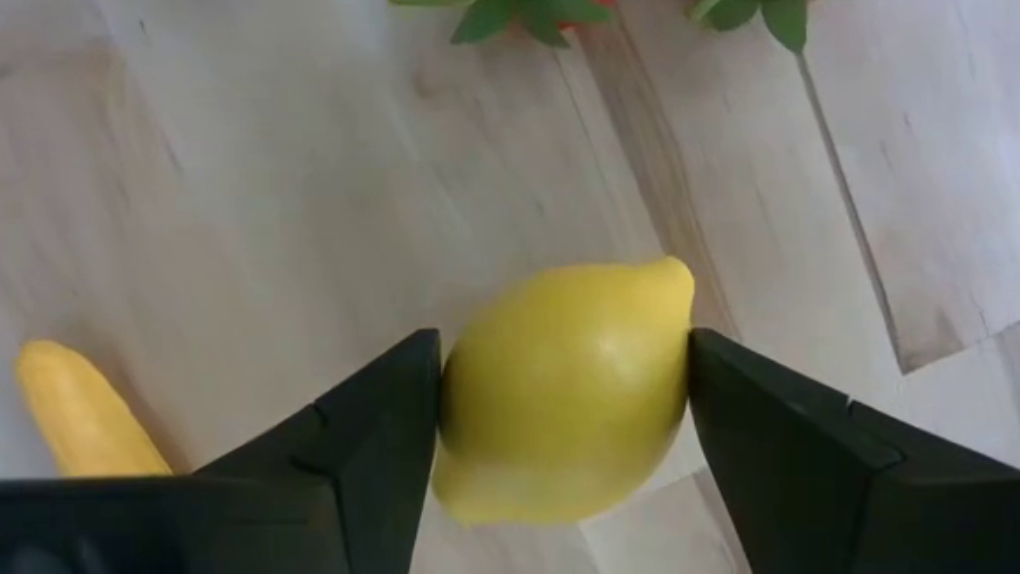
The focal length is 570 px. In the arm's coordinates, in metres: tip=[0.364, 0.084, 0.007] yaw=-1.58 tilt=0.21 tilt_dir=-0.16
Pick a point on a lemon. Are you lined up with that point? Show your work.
Lemon: at (564, 389)
Where the gripper would land: (580, 354)
Offset right in the picture ≈ -0.004 m
Offset up in the picture ≈ -0.001 m
Picture right, in the arm's axes = (cos(yaw), sin(yaw)) = (cos(-1.58), sin(-1.58)) = (-0.009, -1.000)
Picture up, in the arm's axes = (-sin(yaw), cos(yaw)) = (1.000, -0.009)
Move = offset right * picture right + offset up * picture up = -0.004 * (-0.009, -1.000) + (-0.001) * (1.000, -0.009) = (-0.001, 0.004) m
New position = tip + move = (0.364, 0.084) + (-0.001, 0.004) = (0.363, 0.088) m
Length of the move = sqrt((-0.001)^2 + 0.004^2) = 0.004 m
Lined up (within 0.02 m)? 0.004 < 0.02, so yes
